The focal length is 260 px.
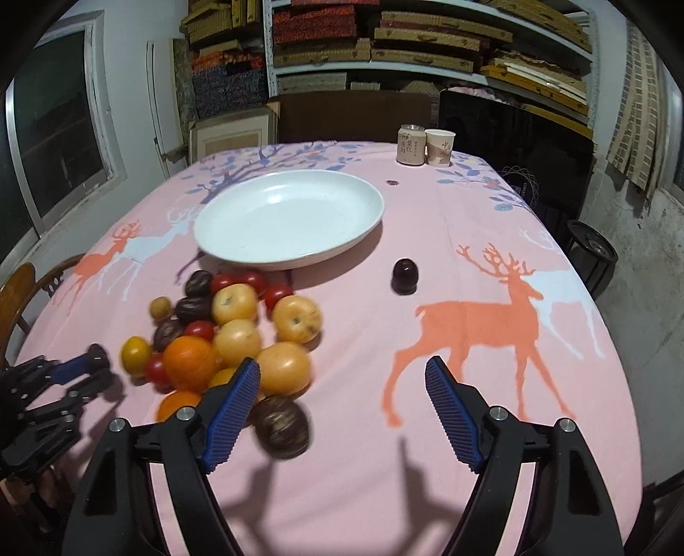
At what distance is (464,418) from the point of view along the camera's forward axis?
2.79 inches

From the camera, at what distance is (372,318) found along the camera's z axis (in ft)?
0.787

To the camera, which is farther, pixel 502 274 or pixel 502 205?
pixel 502 205

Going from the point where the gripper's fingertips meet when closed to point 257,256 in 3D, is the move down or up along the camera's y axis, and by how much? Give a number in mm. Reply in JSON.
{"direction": "up", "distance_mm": 78}

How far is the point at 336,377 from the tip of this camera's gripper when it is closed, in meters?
0.076

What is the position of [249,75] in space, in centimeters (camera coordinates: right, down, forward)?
(-57.3, -131.3, 112.1)

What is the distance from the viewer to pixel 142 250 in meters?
0.329

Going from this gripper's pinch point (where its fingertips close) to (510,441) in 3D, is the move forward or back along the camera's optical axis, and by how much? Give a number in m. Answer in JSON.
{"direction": "back", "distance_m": 0.074}

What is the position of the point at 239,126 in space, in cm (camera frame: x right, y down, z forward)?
(-61.2, -96.6, 123.4)

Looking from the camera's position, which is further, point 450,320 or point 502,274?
point 502,274

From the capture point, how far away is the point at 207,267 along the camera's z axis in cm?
30.0

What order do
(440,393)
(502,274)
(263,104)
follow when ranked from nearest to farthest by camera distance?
1. (440,393)
2. (502,274)
3. (263,104)

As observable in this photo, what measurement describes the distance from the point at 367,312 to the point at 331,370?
0.068 m

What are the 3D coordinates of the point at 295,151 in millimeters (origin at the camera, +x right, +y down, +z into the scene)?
(-132, -380, 632)

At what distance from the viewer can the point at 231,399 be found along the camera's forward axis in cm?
8.1

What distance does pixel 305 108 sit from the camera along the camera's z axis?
1.180 meters

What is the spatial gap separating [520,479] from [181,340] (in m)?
0.275

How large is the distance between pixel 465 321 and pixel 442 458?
130 mm

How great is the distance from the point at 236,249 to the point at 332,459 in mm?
261

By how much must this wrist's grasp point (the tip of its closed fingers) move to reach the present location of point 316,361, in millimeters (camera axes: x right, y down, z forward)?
(-24, 20, 80)

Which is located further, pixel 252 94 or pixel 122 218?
pixel 252 94

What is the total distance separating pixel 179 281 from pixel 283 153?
49.6cm

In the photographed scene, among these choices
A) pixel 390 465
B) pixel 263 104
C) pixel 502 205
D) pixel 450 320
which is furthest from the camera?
pixel 263 104

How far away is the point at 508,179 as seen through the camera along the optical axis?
1.123 meters

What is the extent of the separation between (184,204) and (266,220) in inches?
8.98

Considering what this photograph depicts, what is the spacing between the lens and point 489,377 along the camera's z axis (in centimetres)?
18.7

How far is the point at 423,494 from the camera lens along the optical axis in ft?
0.421
